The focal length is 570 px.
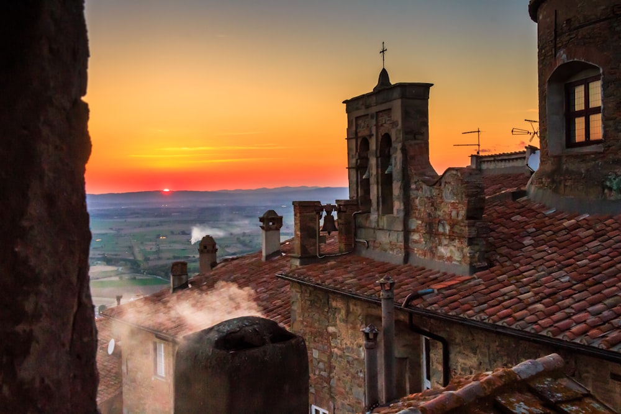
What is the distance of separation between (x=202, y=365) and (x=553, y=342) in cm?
511

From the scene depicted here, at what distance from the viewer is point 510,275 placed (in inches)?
331

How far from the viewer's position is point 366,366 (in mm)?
8336

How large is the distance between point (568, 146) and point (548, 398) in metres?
7.37

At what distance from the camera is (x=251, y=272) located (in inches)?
725

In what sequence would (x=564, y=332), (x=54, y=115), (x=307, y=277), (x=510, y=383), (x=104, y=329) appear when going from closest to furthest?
(x=54, y=115) → (x=510, y=383) → (x=564, y=332) → (x=307, y=277) → (x=104, y=329)

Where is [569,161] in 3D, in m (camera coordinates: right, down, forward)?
(4.60, -0.82, 10.16)

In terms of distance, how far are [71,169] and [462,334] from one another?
713 centimetres

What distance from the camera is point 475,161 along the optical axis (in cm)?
1938

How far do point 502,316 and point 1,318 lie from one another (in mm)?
6635

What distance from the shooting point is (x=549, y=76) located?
10.5 meters

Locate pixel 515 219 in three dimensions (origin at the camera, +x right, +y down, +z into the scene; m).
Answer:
(3.70, 0.22, 10.32)

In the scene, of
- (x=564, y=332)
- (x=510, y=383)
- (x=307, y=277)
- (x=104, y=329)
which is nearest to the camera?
(x=510, y=383)

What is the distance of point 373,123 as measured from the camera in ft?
39.0

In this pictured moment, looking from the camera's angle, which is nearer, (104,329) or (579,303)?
(579,303)

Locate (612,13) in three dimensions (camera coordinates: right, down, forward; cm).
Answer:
(478, -306, 902)

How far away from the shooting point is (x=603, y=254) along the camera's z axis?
7848mm

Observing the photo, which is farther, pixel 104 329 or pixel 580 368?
pixel 104 329

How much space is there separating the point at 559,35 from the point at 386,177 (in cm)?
417

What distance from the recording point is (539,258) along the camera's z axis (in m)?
8.53

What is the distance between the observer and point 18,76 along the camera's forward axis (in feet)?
5.37

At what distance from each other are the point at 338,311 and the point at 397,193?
2.54 meters
